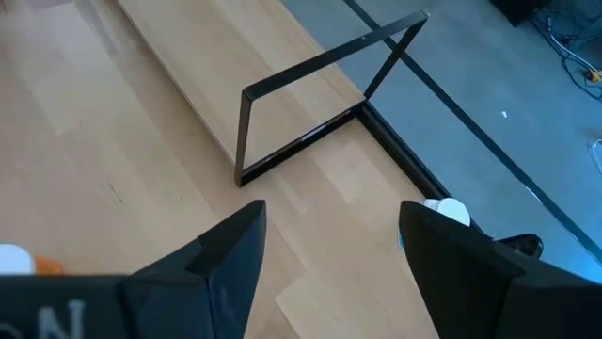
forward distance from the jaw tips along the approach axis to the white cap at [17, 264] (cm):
9.1
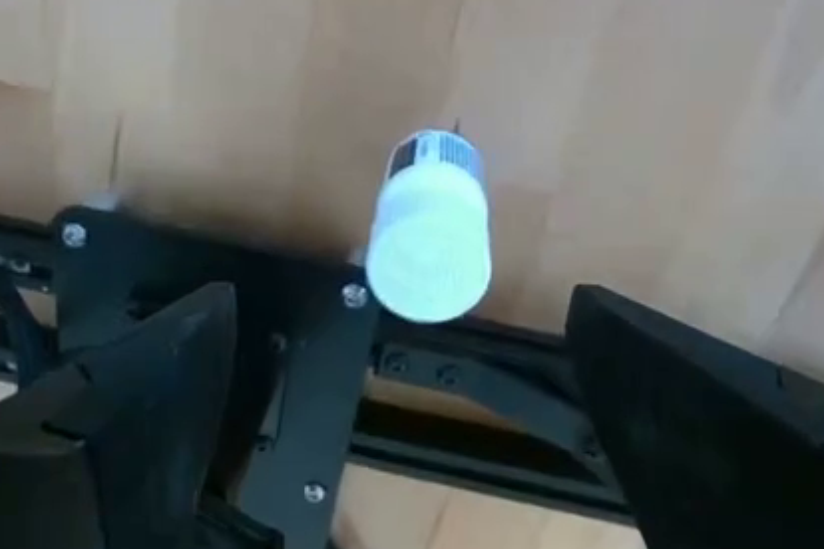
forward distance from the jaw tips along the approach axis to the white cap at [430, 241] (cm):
6.5
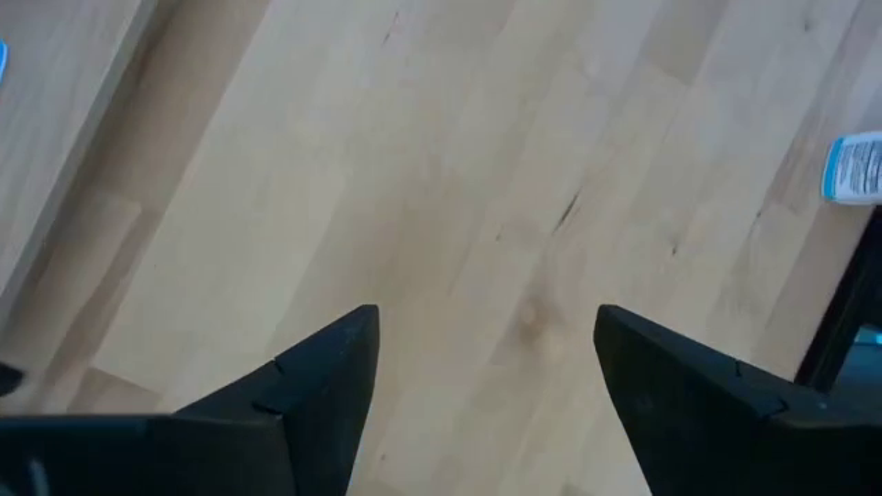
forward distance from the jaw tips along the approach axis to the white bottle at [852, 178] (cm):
22.7
